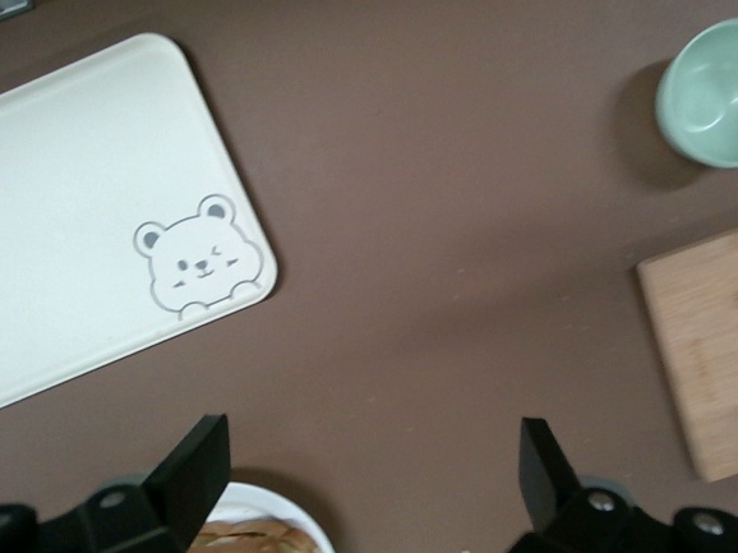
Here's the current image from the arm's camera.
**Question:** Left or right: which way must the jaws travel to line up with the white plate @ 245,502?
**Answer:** For the white plate @ 245,502, it's left.

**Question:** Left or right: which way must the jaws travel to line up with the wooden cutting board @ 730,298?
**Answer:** For the wooden cutting board @ 730,298, it's right.

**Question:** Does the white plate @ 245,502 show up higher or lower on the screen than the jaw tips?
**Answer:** In the image, the white plate @ 245,502 appears lower than the jaw tips.

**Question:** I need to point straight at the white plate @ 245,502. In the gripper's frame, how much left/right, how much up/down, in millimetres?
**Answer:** The gripper should go 150 mm to the left and 225 mm down.

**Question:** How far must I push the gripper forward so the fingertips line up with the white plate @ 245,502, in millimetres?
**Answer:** 297 mm.

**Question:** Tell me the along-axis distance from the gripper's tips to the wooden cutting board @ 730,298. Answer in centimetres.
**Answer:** The wooden cutting board @ 730,298: 30.6 cm.

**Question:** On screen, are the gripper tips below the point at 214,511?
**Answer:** No.

